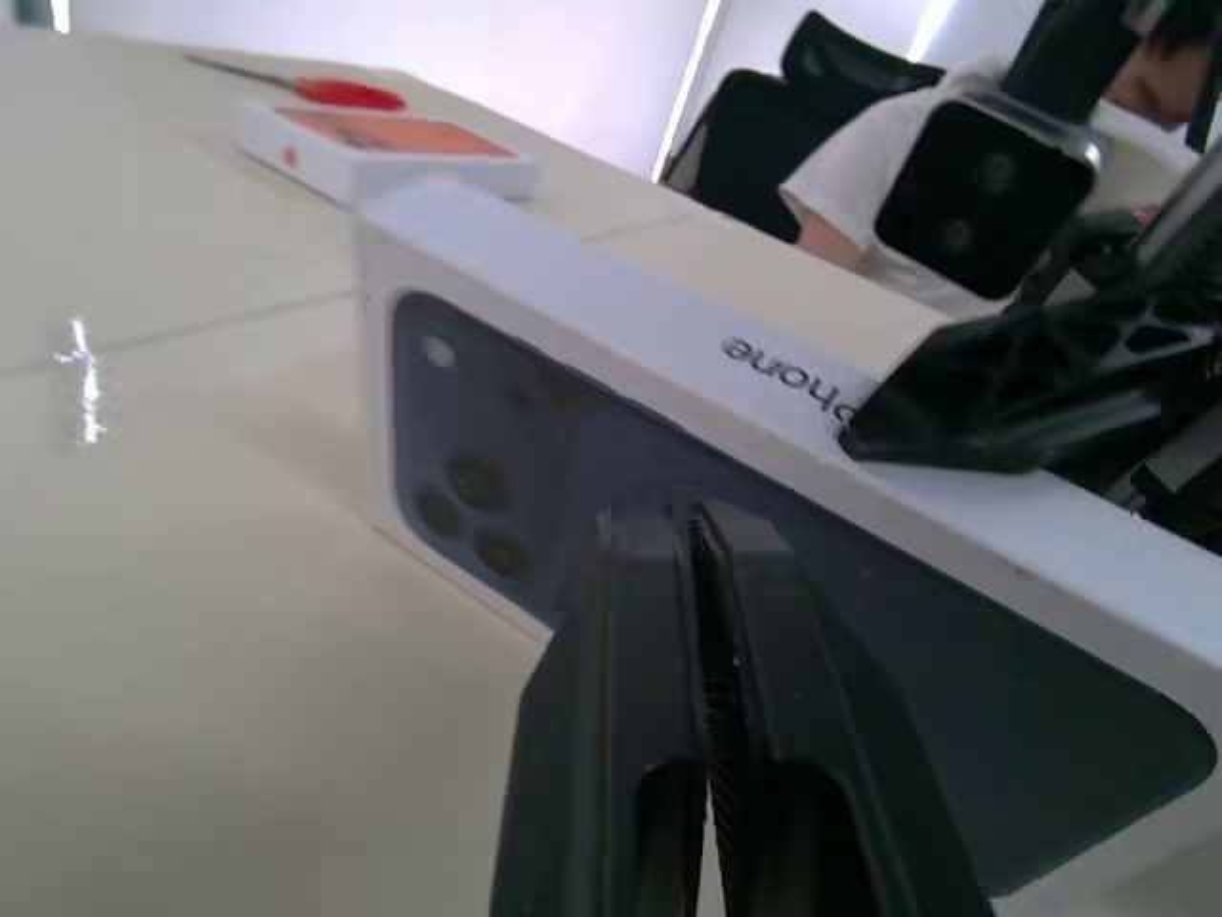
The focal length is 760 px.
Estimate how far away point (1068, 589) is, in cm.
11.0
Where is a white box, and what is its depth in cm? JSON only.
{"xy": [354, 153], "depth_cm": 44.1}
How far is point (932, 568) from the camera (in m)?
0.121
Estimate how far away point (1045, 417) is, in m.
0.120
